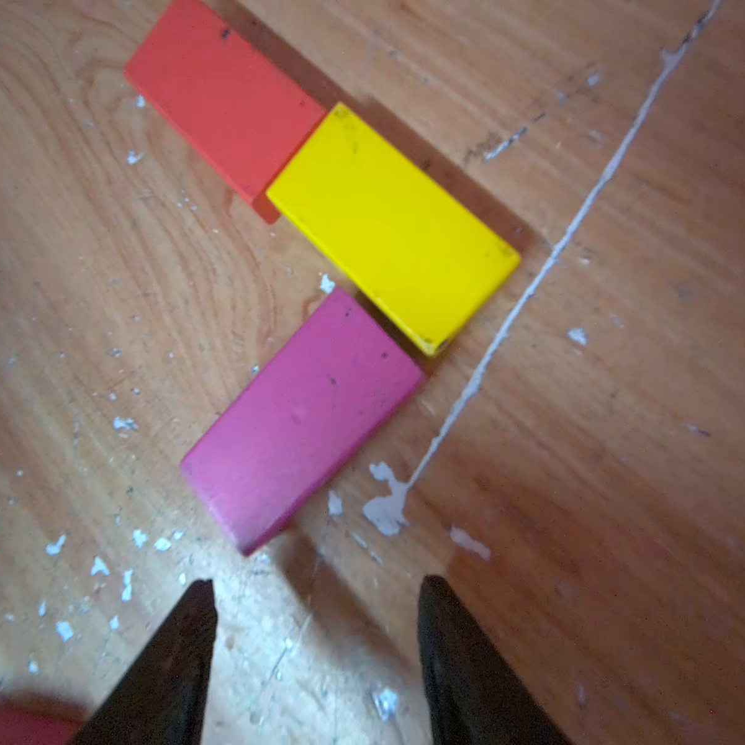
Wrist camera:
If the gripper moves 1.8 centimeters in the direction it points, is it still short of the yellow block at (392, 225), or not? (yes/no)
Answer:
yes
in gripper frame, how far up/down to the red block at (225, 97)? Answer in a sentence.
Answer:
Shift 9.8 centimeters up.
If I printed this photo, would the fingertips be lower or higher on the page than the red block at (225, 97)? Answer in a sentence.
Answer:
The fingertips are lower in the photo.
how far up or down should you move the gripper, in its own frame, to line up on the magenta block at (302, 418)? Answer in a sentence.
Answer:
Shift 3.2 centimeters up.
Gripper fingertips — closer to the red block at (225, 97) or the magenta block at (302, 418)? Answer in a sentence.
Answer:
Pretty sure it's the magenta block.
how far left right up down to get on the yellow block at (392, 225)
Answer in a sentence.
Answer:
Shift it 1.6 centimeters right and 7.1 centimeters up.
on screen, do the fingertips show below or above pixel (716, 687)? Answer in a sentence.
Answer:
The fingertips appear above pixel (716, 687) in the picture.
